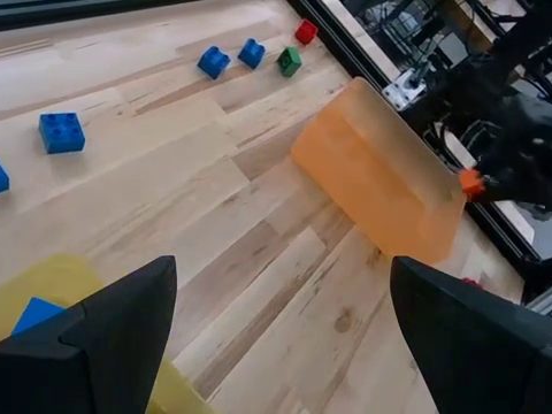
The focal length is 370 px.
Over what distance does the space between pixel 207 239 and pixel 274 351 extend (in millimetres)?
133

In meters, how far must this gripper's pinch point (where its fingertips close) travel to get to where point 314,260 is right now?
0.355

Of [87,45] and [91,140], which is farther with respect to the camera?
[87,45]

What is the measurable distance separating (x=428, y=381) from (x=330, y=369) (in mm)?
340

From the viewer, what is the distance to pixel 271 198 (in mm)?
466

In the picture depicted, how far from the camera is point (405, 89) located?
77.7 cm

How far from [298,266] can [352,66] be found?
1.487 feet

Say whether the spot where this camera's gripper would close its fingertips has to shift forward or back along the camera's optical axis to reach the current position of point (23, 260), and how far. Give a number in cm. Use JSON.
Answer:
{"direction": "forward", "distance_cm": 17.8}

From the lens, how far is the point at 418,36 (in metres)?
2.876

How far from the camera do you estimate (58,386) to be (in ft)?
0.165

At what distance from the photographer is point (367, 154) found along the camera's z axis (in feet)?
2.056

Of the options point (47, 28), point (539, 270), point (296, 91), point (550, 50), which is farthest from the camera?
point (550, 50)

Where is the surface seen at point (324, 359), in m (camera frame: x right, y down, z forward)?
(0.052, 0.165, 0.404)

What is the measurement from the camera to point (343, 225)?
517 mm

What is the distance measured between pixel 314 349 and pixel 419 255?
200 mm

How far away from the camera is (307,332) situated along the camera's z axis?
1.336ft

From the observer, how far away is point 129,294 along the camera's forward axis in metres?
0.076

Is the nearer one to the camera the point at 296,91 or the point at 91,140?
the point at 91,140

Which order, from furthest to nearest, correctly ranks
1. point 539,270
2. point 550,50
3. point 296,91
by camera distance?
point 550,50, point 539,270, point 296,91

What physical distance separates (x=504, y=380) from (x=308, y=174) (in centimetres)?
46.3

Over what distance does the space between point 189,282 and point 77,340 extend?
31.0 centimetres

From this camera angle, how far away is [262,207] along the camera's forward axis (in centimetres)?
45.3

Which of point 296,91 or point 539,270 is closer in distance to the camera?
point 296,91

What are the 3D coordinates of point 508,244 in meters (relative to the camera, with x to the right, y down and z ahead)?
(0.438, 0.071, 0.723)

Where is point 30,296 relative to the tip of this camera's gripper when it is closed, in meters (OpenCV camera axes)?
(-0.166, 0.039, 0.125)

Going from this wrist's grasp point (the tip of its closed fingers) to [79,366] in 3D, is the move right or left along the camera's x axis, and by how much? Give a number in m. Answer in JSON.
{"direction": "left", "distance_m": 0.034}

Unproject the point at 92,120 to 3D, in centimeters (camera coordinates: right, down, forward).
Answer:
(-19.2, -9.1, 37.8)
